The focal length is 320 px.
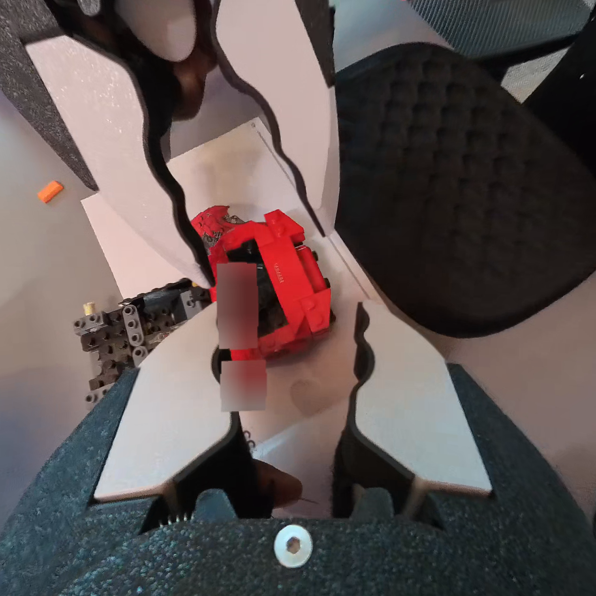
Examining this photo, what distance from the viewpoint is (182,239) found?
5.09 inches

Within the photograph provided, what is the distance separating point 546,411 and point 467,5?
34.9 centimetres

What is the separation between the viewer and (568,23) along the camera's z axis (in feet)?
0.985

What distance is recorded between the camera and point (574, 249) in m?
0.162

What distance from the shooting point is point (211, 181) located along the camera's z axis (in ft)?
0.684

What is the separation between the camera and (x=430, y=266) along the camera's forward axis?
0.162m

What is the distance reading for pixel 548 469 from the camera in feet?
0.203

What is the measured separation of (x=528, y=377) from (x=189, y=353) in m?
0.162

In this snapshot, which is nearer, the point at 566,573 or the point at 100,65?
the point at 566,573

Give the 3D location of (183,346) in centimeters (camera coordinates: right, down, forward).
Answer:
(-3.6, 1.6, 9.8)

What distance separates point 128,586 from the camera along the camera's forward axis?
42mm

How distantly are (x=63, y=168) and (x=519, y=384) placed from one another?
0.305 metres

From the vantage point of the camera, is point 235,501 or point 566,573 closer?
point 566,573

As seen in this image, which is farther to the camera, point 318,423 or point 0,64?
point 318,423

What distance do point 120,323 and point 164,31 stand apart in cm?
12.7

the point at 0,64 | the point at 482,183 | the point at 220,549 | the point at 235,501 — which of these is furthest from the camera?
the point at 482,183

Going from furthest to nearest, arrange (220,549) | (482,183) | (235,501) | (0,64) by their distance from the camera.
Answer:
(482,183) → (235,501) → (0,64) → (220,549)

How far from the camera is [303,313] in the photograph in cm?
14.1

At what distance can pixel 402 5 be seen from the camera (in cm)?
25.4

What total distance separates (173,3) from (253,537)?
15.4 cm

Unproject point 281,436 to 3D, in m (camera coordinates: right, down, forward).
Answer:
(-0.009, 0.069, 0.152)

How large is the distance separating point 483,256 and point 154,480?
16.8cm

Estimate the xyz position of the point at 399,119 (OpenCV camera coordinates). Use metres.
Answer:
(0.057, -0.101, 0.193)
